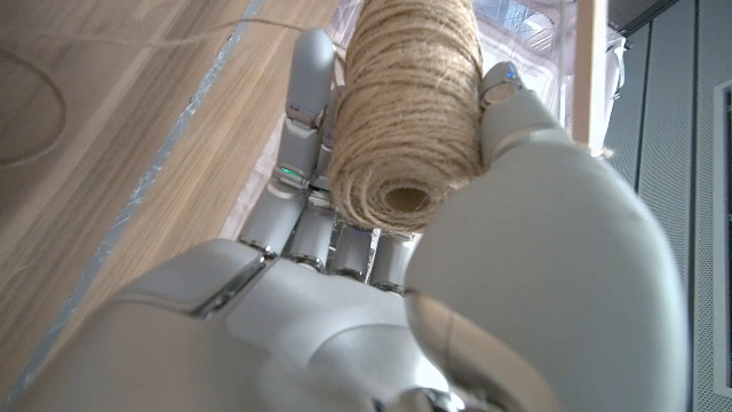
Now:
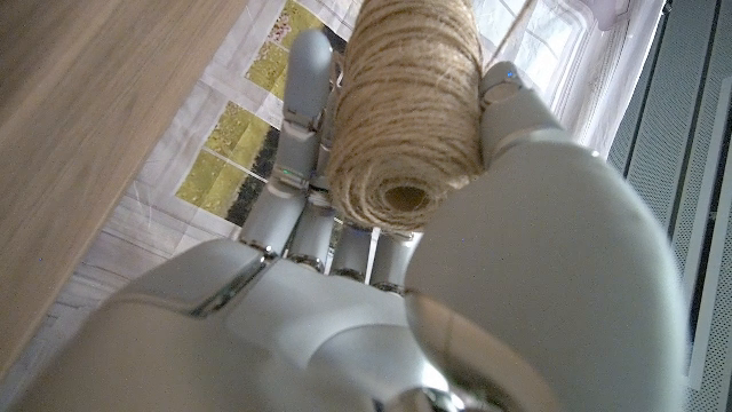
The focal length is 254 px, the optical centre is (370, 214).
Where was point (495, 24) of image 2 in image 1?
hidden
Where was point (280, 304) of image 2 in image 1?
on the gripper
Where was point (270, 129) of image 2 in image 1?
hidden
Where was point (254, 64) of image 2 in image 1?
hidden
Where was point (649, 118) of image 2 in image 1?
[650, 129]
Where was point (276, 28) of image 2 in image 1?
hidden
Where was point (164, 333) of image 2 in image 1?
on the gripper
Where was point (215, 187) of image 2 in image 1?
hidden
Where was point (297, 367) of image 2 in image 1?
on the gripper
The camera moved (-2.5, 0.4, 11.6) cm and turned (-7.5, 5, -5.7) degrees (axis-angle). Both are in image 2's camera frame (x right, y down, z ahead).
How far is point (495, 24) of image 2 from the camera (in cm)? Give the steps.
Match in image 1: hidden, so can't triangulate
Depth by eye ≈ 54.5 cm
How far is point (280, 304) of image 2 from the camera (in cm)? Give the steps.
Match in image 1: it moves with the camera, so can't triangulate
Depth by eye ≈ 6.7 cm
